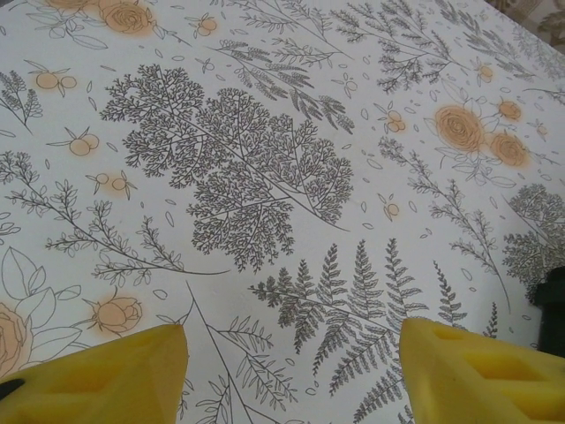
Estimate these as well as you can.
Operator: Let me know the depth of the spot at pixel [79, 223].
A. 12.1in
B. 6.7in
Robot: B
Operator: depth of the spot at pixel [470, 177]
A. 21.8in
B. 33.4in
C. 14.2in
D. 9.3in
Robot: D
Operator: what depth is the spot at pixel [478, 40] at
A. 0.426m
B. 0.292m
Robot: B
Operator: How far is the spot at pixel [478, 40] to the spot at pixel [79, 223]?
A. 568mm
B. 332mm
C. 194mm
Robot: B
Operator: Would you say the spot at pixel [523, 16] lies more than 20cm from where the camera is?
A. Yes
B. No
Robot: A
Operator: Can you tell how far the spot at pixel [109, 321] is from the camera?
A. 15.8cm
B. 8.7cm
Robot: A
